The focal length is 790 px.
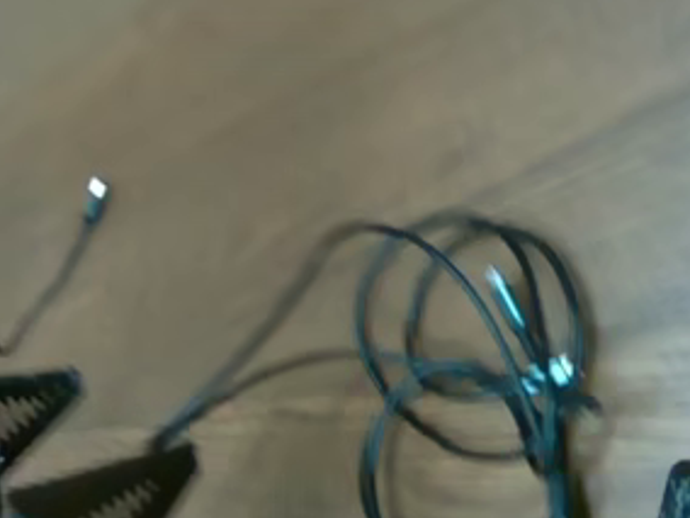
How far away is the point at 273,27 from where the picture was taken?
0.58 meters

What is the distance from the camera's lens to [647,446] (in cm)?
34.7

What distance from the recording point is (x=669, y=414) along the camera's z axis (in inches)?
13.47

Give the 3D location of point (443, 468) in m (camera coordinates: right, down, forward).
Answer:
(0.051, 0.107, 0.415)

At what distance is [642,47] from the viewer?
1.233 ft

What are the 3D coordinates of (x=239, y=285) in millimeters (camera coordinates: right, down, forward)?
(-74, 18, 553)

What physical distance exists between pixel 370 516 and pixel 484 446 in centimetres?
8.4

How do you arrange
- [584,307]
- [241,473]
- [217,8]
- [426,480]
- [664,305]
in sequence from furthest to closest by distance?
[217,8] → [241,473] → [426,480] → [584,307] → [664,305]

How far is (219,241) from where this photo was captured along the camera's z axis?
577mm

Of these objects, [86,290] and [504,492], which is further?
[86,290]

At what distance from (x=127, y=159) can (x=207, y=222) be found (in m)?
0.14

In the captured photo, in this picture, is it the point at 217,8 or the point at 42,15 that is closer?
the point at 217,8

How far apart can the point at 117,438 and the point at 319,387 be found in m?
0.22

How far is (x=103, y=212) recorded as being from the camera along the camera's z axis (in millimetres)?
701

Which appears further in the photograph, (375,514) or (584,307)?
(375,514)

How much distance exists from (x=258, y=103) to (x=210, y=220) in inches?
3.70

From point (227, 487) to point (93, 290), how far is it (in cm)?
24.9

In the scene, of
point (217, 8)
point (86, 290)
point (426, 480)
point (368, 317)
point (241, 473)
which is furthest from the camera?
point (86, 290)

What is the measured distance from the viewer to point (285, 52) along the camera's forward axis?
0.56 metres

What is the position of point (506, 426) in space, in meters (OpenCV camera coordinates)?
(0.079, 0.082, 0.394)

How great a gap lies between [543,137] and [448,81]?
0.252 ft

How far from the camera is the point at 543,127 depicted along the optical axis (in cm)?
40.6

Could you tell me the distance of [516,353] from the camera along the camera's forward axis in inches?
15.63
